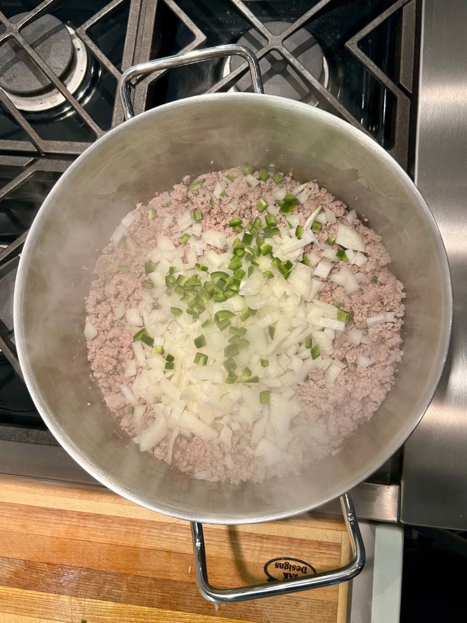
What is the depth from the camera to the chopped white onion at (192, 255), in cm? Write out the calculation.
Opposite edges: (190, 244), (193, 266)
Actual size across the view ≈ 2.0 cm
Size in pixels = √((193 − 190)² + (266 − 244)²) = 22 px
Focal length ≈ 520 px
Distance = focal length × actual size ÷ size in pixels = 520 × 2.0 ÷ 22 = 47.3 cm
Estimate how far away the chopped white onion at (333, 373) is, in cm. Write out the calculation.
Opposite edges: (339, 361), (326, 382)
Actual size across the view ≈ 2.1 cm
Size in pixels = √((339 − 326)² + (382 − 361)²) = 25 px
Distance = focal length × actual size ÷ size in pixels = 520 × 2.1 ÷ 25 = 43.7 cm
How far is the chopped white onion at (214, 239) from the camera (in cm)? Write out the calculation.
Opposite edges: (202, 234), (227, 242)
Actual size across the view ≈ 2.3 cm
Size in pixels = √((227 − 202)² + (242 − 234)²) = 26 px
Distance = focal length × actual size ÷ size in pixels = 520 × 2.3 ÷ 26 = 46.0 cm
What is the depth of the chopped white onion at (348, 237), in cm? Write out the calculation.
Opposite edges: (336, 233), (365, 244)
Actual size across the view ≈ 2.7 cm
Size in pixels = √((365 − 336)² + (244 − 233)²) = 31 px
Distance = focal length × actual size ÷ size in pixels = 520 × 2.7 ÷ 31 = 45.3 cm
